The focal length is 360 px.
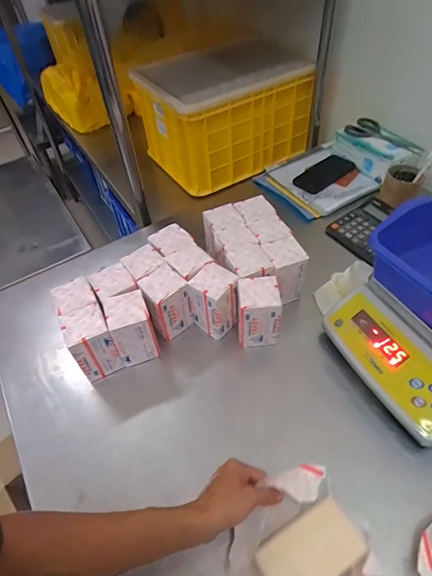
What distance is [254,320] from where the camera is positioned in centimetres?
60.8

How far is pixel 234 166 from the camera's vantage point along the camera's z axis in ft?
3.653

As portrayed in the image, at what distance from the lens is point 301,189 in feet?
3.123

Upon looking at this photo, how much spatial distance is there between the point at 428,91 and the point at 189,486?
1215 millimetres

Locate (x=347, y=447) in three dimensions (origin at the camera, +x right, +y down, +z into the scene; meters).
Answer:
(0.196, 0.237, 0.542)

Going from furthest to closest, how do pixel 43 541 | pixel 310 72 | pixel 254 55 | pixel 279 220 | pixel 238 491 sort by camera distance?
1. pixel 254 55
2. pixel 310 72
3. pixel 279 220
4. pixel 238 491
5. pixel 43 541

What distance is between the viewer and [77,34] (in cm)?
164.8

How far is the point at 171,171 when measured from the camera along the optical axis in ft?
4.087

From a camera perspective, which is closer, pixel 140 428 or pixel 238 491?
pixel 238 491

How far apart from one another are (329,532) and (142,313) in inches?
15.19

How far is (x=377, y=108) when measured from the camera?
1.119 meters

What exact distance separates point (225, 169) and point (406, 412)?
2.707 ft

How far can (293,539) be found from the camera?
420 mm

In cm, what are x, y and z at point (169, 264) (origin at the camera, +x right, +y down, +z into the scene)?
(-8.3, -4.2, 65.7)

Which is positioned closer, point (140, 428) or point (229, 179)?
point (140, 428)

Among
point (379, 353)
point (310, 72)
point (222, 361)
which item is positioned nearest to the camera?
point (379, 353)

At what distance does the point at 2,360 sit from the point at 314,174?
2.836 feet

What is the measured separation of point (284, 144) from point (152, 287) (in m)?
0.788

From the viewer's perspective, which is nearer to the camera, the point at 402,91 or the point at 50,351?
the point at 50,351

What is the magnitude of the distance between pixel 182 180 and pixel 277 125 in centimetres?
34.0

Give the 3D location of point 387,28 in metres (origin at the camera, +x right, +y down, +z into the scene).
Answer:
(0.465, -0.703, 0.987)

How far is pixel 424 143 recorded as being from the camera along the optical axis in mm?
1131

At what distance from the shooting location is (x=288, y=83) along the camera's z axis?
104.3cm
